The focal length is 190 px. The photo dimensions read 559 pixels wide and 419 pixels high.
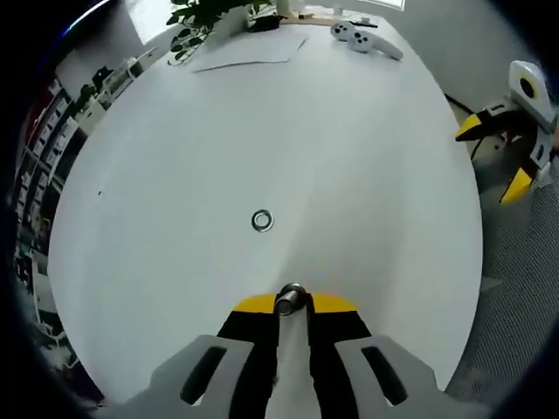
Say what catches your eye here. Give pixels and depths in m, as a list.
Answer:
- threaded stud (290, 299): 0.118 m
- washer (262, 220): 0.159 m
- white table (349, 157): 0.174 m

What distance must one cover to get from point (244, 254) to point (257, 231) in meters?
0.02

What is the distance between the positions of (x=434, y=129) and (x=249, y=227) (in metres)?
0.27

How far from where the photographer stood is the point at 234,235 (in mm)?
157

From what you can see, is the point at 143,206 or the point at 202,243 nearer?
the point at 202,243

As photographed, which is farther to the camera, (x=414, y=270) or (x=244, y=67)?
(x=244, y=67)

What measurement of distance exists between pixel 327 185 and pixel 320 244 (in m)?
0.06

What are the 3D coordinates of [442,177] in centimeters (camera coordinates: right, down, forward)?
(17.6, -4.1, 15.7)

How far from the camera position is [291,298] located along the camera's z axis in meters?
0.12

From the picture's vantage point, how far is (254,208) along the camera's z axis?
0.16 metres

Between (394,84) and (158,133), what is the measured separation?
407 mm

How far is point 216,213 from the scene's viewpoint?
166 mm

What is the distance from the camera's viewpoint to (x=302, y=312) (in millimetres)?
130

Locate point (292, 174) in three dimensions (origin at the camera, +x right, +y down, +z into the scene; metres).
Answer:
(0.002, -0.037, 0.172)

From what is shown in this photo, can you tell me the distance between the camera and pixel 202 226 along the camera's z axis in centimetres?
16.2

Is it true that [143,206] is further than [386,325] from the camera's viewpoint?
Yes

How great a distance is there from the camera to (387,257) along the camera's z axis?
0.14 m

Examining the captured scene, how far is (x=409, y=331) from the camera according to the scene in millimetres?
111
